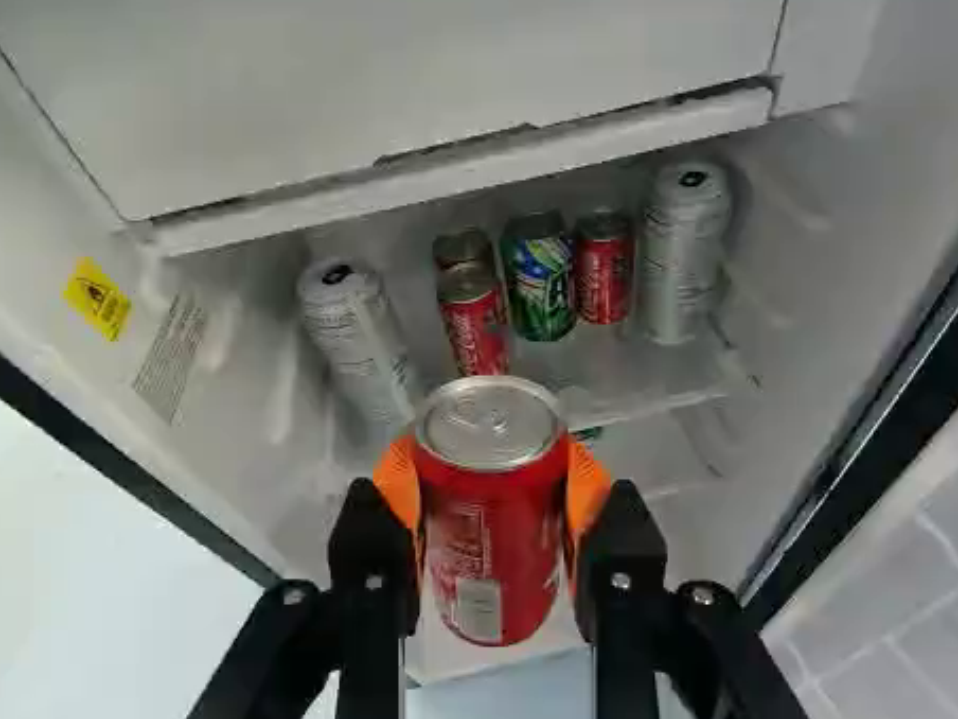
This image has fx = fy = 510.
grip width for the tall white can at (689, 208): 6.6 centimetres
